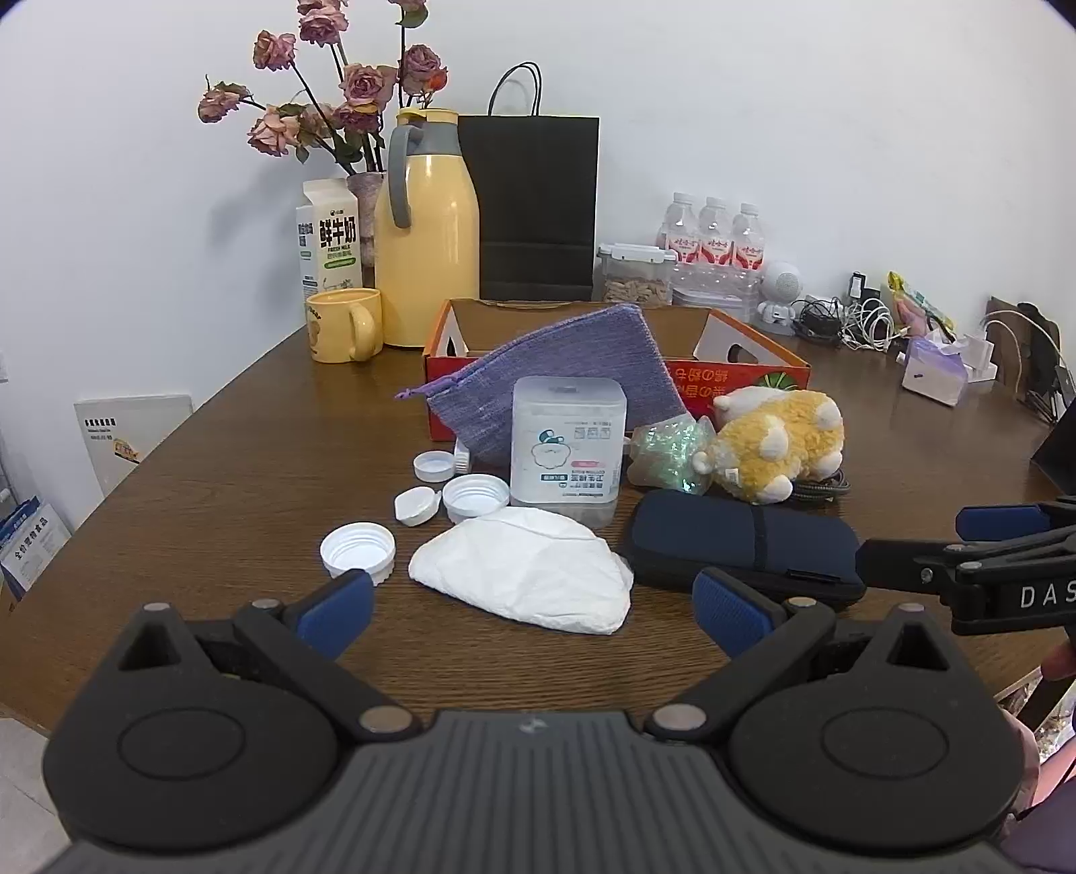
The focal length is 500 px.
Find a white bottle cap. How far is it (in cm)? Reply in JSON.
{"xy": [420, 502], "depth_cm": 30.2}
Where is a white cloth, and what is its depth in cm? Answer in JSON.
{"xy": [532, 565], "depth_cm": 25.6}
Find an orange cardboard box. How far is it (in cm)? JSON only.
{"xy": [734, 350], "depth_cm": 52.7}
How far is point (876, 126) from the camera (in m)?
0.68
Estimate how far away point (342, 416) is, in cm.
44.3
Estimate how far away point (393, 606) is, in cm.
24.0
